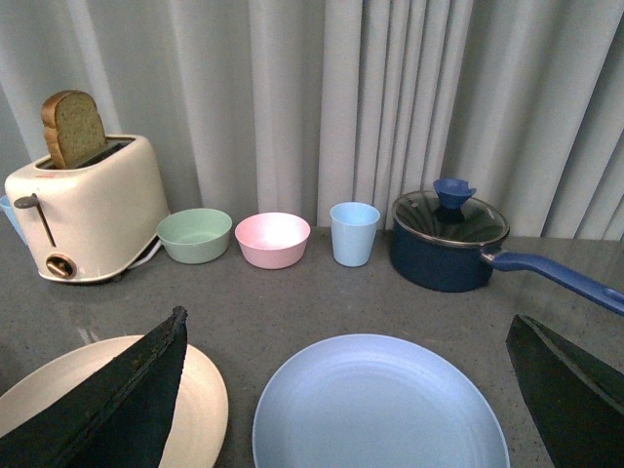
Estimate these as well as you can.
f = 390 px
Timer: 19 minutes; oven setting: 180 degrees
Q: Is the cream plate located at x=200, y=402 more distant from the camera than 160 mm? Reply YES or NO.
A: YES
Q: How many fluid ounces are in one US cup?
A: There are 8 US fluid ounces in one US cup.
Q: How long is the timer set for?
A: 19 minutes
Q: Work out how far the cream plate located at x=200, y=402 is from the blue plate located at x=380, y=408.
A: Roughly 177 mm
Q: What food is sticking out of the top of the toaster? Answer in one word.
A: Bread
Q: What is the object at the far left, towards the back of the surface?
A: It is a cream toaster.
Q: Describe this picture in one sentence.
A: A dark grey surface in front of pale curtains holds kitchen items, including a toaster, small bowls, a cup, a lidded pan and two plates, with dark gripper fingers at the sides.
Q: From this vantage point, how far off is the blue plate located at x=380, y=408?
A: Roughly 386 mm
